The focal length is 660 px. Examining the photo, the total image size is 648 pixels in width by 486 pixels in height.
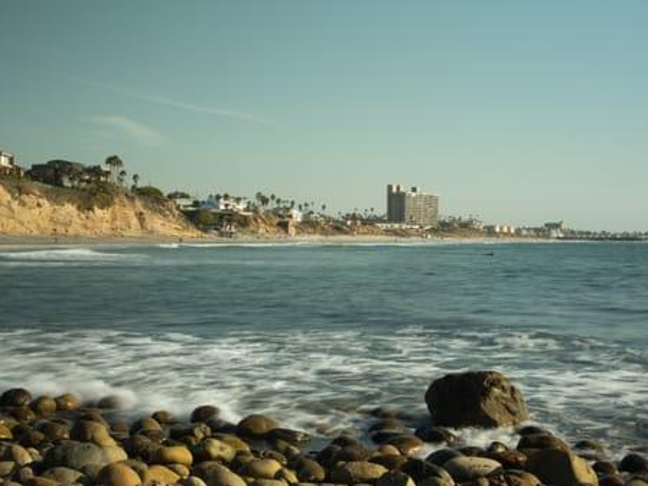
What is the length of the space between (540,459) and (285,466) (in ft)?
8.34

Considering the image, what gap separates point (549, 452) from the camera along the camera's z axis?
252 inches

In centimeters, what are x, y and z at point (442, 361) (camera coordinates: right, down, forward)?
(233, 233, 1293)

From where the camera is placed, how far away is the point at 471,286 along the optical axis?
34.9 m

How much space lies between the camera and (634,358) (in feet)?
43.7

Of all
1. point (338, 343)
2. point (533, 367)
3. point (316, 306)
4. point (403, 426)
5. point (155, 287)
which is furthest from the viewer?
point (155, 287)

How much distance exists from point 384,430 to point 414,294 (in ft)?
68.6

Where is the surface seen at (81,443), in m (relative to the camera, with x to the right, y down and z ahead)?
(-2.35, 1.95, 6.59)

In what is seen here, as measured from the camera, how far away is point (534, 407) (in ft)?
30.8

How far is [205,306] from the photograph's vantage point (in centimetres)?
2277

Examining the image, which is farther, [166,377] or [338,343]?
[338,343]

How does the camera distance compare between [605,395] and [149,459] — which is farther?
[605,395]

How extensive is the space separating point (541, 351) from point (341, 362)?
4.64 metres

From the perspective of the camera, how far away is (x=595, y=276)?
46.7 metres

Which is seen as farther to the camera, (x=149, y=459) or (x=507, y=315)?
(x=507, y=315)

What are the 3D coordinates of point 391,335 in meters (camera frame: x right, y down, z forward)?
(1.70, 2.32, 16.54)

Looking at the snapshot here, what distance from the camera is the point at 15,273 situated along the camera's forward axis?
36.0 metres

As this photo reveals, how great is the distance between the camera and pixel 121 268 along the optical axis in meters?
43.2

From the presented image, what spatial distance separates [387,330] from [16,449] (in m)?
11.7

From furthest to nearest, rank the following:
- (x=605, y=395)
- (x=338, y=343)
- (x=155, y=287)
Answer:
(x=155, y=287)
(x=338, y=343)
(x=605, y=395)

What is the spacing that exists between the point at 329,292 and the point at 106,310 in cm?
1115

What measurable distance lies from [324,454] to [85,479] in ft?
7.77

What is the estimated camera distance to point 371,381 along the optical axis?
1105 cm
